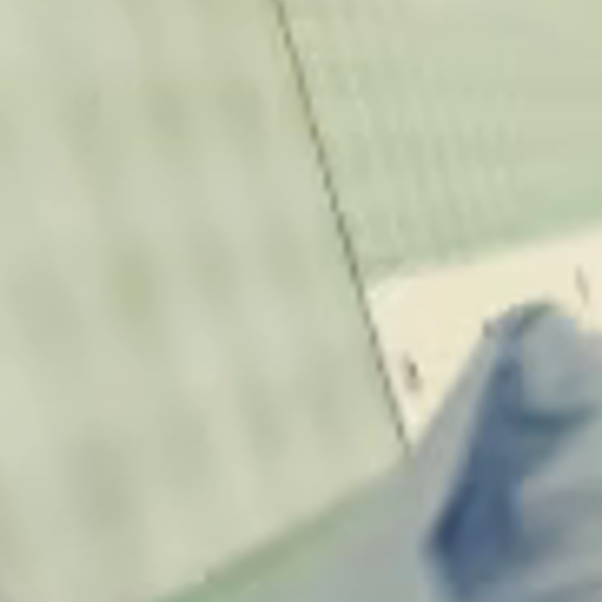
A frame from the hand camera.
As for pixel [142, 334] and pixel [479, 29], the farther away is pixel [479, 29].
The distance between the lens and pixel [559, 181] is 1.346 m.
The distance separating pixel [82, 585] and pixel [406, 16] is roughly 0.585 m.
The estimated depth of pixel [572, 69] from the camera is 1.454 m.
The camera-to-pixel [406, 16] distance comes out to 1.131 m.
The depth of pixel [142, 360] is 0.747 m.
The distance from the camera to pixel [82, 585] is 0.668 m.
